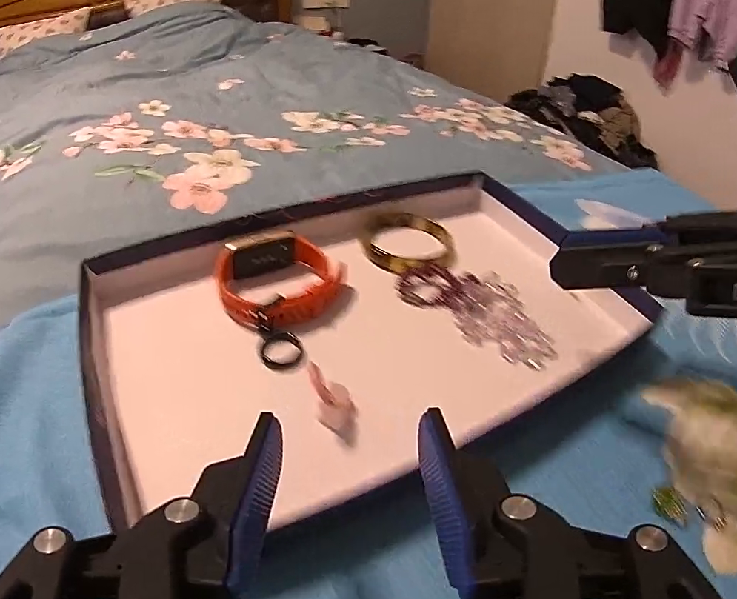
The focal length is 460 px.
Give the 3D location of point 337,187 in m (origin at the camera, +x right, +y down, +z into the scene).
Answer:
(-0.035, -0.129, 0.514)

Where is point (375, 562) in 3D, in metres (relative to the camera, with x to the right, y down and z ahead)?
(0.004, 0.099, 0.153)

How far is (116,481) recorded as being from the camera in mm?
144

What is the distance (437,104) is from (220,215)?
0.659 metres

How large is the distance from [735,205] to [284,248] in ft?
5.465

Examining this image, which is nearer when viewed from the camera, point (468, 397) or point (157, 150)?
point (468, 397)

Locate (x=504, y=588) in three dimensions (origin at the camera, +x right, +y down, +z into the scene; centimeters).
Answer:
(2.3, 4.8, 6.3)

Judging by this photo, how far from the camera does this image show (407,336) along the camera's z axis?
0.245 meters

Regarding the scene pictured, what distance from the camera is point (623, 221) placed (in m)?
0.382

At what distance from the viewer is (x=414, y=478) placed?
6.39 inches

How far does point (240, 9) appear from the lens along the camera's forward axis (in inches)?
67.46

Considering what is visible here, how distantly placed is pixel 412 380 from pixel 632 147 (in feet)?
5.457

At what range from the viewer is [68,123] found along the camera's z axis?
0.613 metres

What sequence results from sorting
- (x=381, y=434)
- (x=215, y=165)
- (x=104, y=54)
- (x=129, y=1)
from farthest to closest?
1. (x=129, y=1)
2. (x=104, y=54)
3. (x=215, y=165)
4. (x=381, y=434)

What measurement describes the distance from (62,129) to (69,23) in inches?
52.83

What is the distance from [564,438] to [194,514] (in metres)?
0.182

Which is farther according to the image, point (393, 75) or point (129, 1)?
point (129, 1)

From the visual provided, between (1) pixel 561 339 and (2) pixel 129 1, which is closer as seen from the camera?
(1) pixel 561 339

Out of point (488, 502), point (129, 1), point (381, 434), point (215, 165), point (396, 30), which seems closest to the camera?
point (488, 502)

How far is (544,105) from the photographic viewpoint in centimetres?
156.9

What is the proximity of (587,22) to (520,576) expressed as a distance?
205.6cm

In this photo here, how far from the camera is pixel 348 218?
0.308 m

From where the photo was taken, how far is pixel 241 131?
72.2 cm
